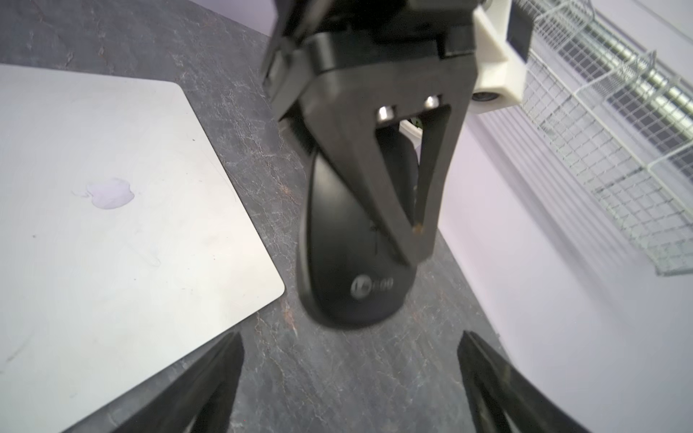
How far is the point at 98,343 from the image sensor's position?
0.176 m

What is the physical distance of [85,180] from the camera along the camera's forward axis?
22.6cm

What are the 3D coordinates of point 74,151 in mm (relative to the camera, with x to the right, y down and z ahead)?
(-264, -53, 233)

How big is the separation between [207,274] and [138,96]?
23.4 centimetres

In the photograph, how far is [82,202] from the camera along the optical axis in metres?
0.216

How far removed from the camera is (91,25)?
1.029ft

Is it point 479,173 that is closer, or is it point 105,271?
point 105,271

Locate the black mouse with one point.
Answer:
(344, 262)

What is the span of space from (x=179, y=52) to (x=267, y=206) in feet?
0.909

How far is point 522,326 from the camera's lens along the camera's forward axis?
463 mm

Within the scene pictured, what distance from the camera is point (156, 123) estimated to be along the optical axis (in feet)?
0.968

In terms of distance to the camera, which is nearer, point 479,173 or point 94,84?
point 94,84

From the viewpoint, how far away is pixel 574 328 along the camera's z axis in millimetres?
413

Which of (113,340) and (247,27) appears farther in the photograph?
(247,27)

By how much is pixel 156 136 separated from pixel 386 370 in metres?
0.386

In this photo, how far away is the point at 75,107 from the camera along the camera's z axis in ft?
0.833

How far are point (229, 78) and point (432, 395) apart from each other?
55.6 cm

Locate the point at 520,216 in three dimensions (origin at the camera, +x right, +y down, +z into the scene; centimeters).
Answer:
(33.1, 1.0, 46.8)
